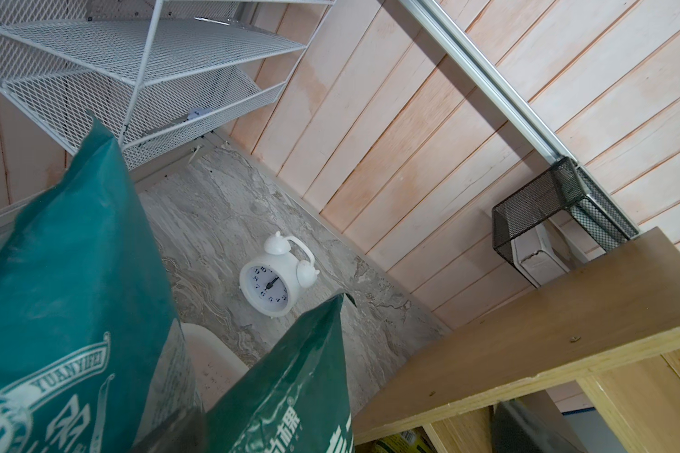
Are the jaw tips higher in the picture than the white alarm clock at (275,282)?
No.
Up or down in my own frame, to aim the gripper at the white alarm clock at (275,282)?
The gripper should go down.
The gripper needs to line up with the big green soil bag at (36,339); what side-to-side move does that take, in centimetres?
Around 10.8 centimetres to the left.
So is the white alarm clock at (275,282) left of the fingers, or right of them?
Left.
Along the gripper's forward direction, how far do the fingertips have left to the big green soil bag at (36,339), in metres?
The big green soil bag at (36,339): 0.017 metres.
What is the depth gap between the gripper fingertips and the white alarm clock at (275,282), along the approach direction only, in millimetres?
About 289 millimetres, forward only.
